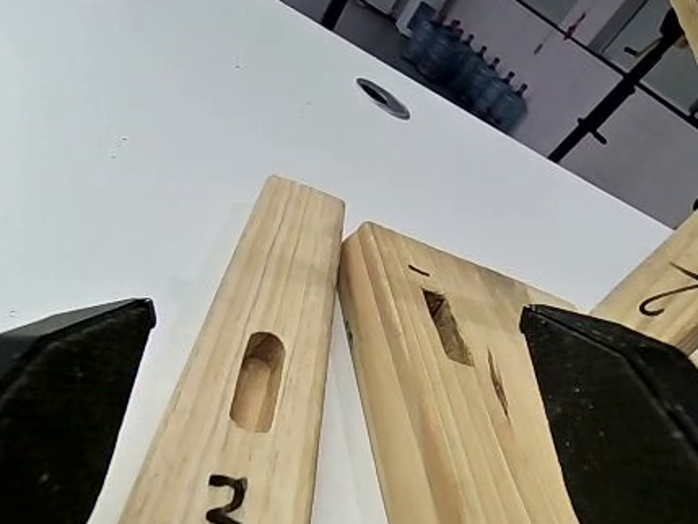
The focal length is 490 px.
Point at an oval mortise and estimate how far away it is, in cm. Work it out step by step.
Pixel: (254, 402)
Opposite edges: (238, 376), (279, 386)
Size in pixels = sqrt((279 - 238)^2 + (386 - 376)^2) = 42 px
Actual size: about 1.1 cm
Distance from the camera = focal length * actual size / size in pixels = 490 * 1.1 / 42 = 12.8 cm
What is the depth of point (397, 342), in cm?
15.9
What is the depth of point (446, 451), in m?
0.129
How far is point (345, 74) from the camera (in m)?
0.424
